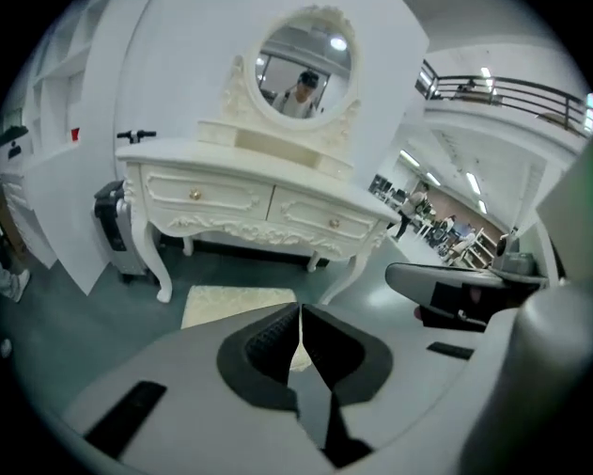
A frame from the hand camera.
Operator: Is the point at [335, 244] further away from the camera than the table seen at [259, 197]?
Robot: yes
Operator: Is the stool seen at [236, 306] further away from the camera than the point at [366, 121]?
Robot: no
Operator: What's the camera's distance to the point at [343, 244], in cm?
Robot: It's about 46.3cm away.
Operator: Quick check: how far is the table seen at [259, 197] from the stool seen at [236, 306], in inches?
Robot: The distance is about 12.4in.
